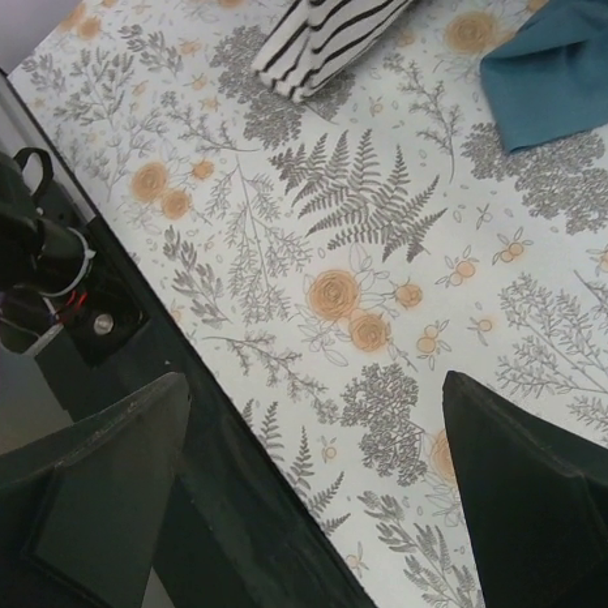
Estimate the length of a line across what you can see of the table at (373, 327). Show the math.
Physical size ≈ 42.2 cm
Opposite edges: (373, 50), (373, 598)
Size in the image = 598 - 50 = 548 px
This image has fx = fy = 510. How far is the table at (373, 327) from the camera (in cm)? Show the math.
Distance from the camera = focal length * physical size / size in the image = 510 * 42.2 / 548 = 39.3 cm
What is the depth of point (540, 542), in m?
0.084
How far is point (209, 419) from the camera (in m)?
0.402
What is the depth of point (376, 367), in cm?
37.0
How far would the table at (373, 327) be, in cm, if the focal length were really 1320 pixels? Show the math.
Distance from the camera = focal length * physical size / size in the image = 1320 * 42.2 / 548 = 101.6 cm
